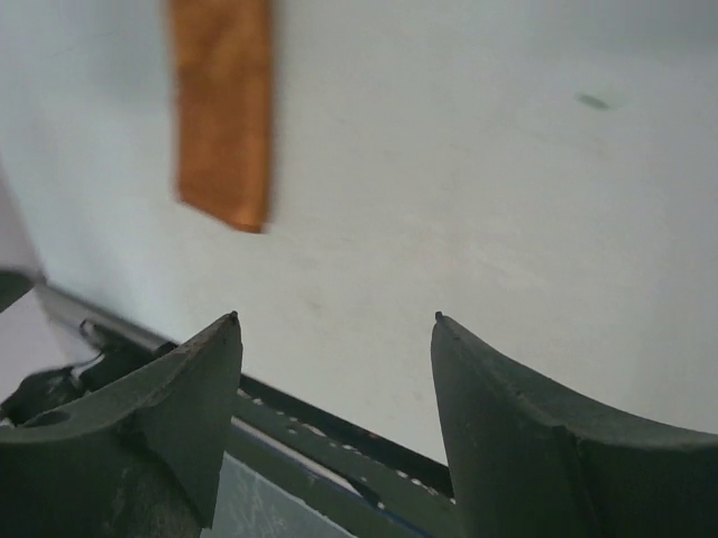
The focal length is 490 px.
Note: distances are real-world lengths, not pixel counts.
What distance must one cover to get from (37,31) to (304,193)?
1.095 ft

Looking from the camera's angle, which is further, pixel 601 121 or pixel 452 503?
pixel 452 503

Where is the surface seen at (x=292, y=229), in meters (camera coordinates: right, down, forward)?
(-0.047, -0.028, 0.339)

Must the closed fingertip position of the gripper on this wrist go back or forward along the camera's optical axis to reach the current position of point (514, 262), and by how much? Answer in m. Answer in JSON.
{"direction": "forward", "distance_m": 0.101}

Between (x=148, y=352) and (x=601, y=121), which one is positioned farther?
(x=148, y=352)

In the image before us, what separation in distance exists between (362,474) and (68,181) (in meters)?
0.444

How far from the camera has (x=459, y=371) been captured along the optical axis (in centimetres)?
11.7

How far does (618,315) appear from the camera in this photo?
0.755 ft

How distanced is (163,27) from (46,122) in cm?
26.2

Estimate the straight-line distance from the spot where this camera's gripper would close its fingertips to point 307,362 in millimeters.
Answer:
257

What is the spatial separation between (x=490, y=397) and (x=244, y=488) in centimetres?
58.4

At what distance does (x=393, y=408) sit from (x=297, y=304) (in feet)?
0.347

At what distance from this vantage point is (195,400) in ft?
0.326

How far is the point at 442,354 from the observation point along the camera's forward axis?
136mm

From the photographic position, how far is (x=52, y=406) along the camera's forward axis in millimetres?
516

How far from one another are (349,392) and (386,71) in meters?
0.241

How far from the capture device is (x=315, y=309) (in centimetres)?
36.3

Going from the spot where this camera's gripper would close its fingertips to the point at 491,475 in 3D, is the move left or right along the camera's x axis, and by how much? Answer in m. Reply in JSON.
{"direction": "right", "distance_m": 0.033}

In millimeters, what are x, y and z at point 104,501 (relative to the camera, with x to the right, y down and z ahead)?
(-33, 30, 61)

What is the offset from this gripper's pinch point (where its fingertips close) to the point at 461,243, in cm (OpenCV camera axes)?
(6.3, -3.1, 11.5)

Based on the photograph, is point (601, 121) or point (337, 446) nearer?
point (601, 121)

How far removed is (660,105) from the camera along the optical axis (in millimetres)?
186

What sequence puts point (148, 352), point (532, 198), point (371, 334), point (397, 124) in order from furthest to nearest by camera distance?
point (148, 352), point (371, 334), point (397, 124), point (532, 198)

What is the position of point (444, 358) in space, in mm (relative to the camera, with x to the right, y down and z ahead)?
(23, 24, 132)

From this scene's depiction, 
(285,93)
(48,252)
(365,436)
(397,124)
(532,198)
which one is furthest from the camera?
(48,252)

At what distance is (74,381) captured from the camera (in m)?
0.549

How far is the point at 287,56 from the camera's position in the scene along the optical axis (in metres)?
0.278
